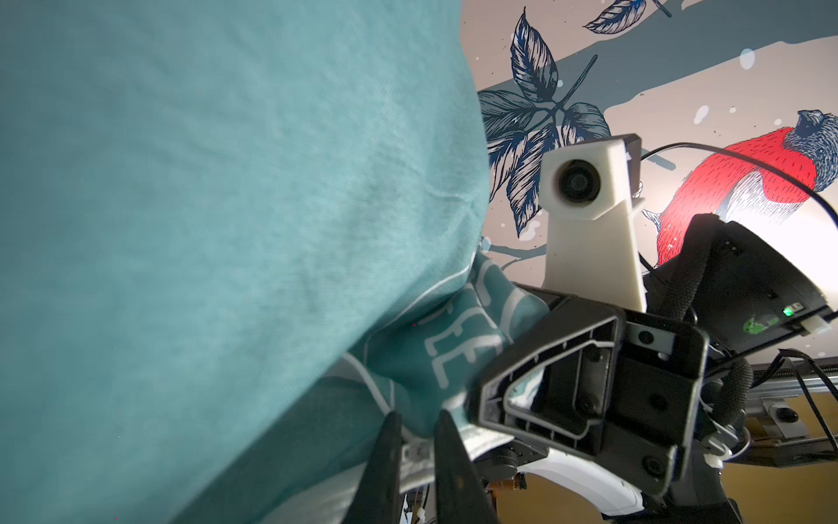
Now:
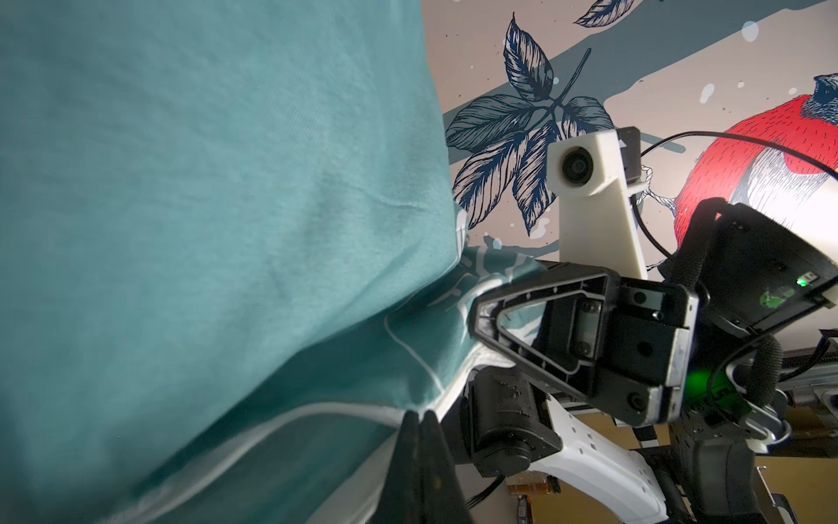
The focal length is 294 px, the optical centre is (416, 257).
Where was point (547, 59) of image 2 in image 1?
[554, 60]
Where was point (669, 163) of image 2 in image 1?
[658, 179]
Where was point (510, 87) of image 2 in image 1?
[514, 84]
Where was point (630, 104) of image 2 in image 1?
[629, 116]
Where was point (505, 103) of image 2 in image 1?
[507, 100]
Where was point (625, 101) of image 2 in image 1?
[624, 113]
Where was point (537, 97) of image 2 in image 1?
[540, 98]
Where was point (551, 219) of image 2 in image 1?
[541, 223]
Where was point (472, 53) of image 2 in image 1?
[478, 44]
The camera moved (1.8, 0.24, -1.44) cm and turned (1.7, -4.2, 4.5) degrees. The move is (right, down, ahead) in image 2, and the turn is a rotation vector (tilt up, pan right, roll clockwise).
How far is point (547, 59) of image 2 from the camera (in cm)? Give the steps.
In image 1: (554, 60)
Lens distortion: small, but non-square pixels can throw off triangulation
Depth ≈ 47.4 cm
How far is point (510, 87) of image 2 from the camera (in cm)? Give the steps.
In image 1: (514, 84)
Lens distortion: small, but non-square pixels can throw off triangulation
Depth ≈ 49.9 cm
